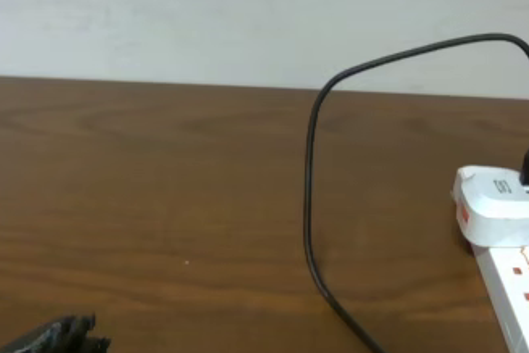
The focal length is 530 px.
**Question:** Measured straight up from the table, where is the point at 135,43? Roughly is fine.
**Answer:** 5 centimeters

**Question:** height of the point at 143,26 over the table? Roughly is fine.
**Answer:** 7 centimeters

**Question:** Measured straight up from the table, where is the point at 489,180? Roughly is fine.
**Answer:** 6 centimeters

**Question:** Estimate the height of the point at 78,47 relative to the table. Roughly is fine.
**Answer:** 4 centimeters

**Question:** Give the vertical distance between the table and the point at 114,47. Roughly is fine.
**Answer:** 4 centimeters

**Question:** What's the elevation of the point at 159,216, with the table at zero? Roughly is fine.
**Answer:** 0 centimeters

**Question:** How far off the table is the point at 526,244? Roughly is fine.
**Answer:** 3 centimeters

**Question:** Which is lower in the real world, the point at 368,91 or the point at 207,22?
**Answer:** The point at 368,91

